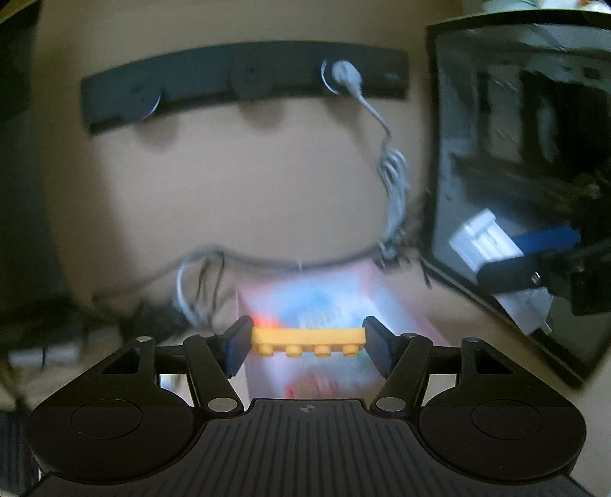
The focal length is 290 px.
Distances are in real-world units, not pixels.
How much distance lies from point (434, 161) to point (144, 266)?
478mm

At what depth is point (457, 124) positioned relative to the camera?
0.352 meters

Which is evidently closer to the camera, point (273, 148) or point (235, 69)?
point (235, 69)

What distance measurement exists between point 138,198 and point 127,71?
18.0 centimetres

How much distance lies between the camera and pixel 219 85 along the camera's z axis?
1.021 ft

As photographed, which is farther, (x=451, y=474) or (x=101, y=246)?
(x=101, y=246)

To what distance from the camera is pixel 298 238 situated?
462mm

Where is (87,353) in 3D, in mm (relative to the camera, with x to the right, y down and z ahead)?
(-346, 159, 330)

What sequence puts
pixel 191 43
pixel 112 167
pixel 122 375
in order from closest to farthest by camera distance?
1. pixel 122 375
2. pixel 191 43
3. pixel 112 167

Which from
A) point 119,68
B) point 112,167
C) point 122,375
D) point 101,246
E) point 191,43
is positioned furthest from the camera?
point 101,246

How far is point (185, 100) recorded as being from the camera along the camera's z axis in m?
0.309

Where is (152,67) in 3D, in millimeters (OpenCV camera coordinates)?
(-197, -237, 269)

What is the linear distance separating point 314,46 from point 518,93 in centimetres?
27.9

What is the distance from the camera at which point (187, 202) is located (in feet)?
1.236

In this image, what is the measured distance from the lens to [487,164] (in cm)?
32.8

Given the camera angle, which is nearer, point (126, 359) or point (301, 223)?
point (126, 359)

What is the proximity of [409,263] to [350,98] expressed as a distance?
0.315m

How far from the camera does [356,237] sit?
1.649 ft

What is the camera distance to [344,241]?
0.496m

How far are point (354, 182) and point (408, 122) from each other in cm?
14.9

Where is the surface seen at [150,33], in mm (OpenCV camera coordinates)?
(-210, -295, 254)

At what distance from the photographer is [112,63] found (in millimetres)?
252

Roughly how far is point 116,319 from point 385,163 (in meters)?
0.505
